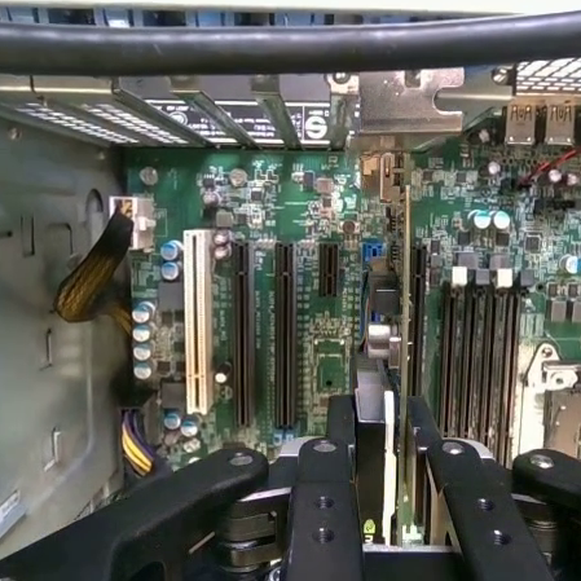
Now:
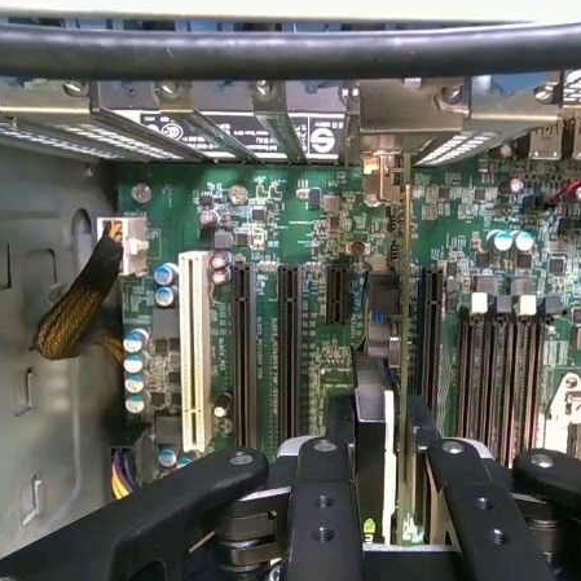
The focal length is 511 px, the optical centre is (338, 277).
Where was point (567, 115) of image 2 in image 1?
[539, 103]
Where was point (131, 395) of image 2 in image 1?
[139, 362]
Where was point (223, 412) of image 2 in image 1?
[224, 378]
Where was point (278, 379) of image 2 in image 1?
[275, 349]
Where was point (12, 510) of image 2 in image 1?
[34, 457]
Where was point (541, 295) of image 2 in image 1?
[517, 270]
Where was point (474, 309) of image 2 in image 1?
[455, 282]
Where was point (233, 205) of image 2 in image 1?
[233, 187]
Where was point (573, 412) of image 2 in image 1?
[548, 379]
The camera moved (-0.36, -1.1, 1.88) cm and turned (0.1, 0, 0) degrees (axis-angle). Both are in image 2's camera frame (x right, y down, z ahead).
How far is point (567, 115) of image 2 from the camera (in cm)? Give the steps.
Same point in image 1: (539, 103)
Lens distortion: small
Without the rotation = (539, 103) rotated by (-0.1, 0, 0) degrees = (539, 104)
Disparity in x = 539 − 567 = -28 px
Pixels from centre = 539 − 338 = 201 px
Depth = (focal length × move right − pixels from centre × move ahead) / disparity = (511 × (-0.36) − 201 × 1.88) / (-28) = (-183.96 − 377.88) / (-28) = -561.84 / (-28) = 20.1 cm
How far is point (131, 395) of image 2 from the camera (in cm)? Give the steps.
Same point in image 1: (139, 362)
Lens distortion: small
Without the rotation = (139, 362) rotated by (-0.1, 0, 0) degrees = (139, 363)
Disparity in y = 363 − 395 = -32 px
Pixels from centre = 363 − 277 = 86 px
Depth = (focal length × move down − pixels from centre × move ahead) / disparity = (511 × (-1.1) − 86 × 1.88) / (-32) = (-562.1 − 161.68) / (-32) = -723.78 / (-32) = 22.6 cm
